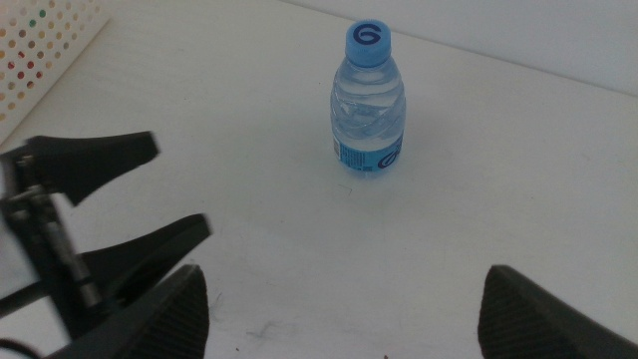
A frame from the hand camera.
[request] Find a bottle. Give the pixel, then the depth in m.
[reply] (369, 105), 0.356 meters
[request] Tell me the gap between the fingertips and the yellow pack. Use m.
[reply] I don't see the yellow pack anywhere in the frame.
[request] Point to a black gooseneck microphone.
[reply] There isn't a black gooseneck microphone in this view.
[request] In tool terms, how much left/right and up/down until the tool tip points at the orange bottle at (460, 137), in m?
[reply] This photo doesn't show any orange bottle.
